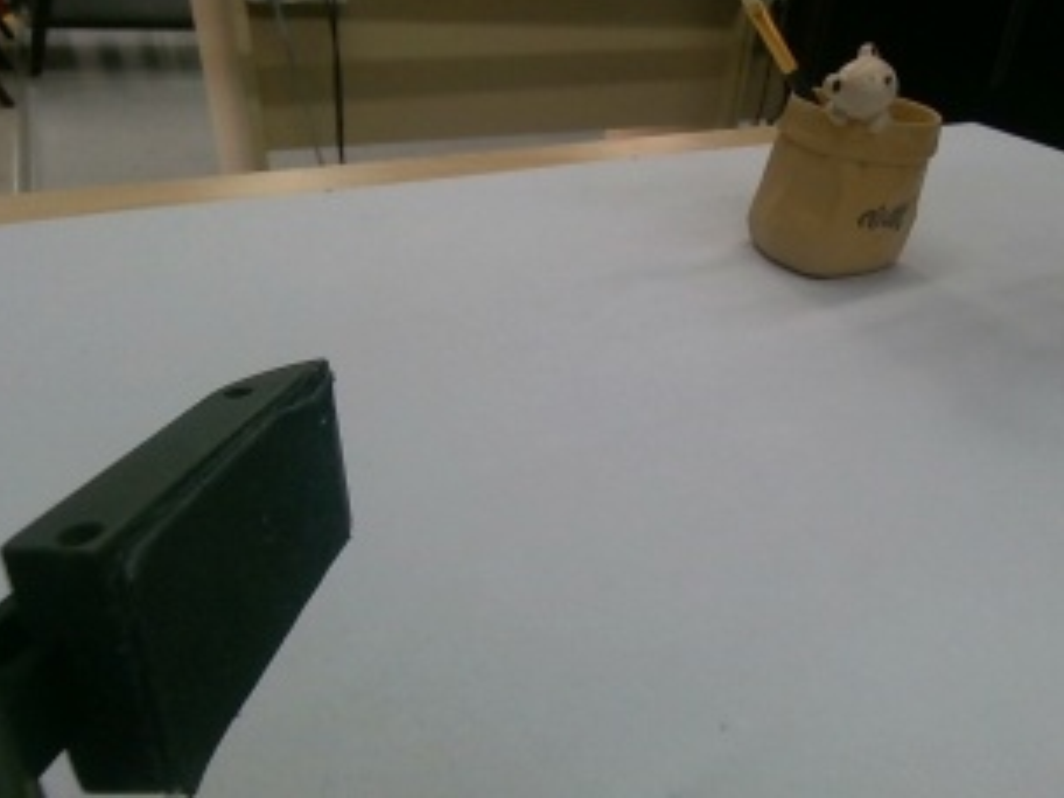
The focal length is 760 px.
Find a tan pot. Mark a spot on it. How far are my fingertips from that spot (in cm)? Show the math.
Where the fingertips would meet: pixel (704, 428), depth ≈ 11.4 cm
Tan pot: pixel (834, 211), depth ≈ 35.7 cm
Forward = object depth - fingertip depth = 35.7 - 11.4 = 24.3 cm
Right of the fingertips ≈ 8.2 cm
Down from the fingertips ≈ -8.6 cm
Distance = √(forward² + right² + down²) = √(24.3² + 8.2² + (-8.6)²) = 27.0 cm
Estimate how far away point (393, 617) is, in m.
0.183
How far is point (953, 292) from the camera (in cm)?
38.3
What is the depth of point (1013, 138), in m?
0.672
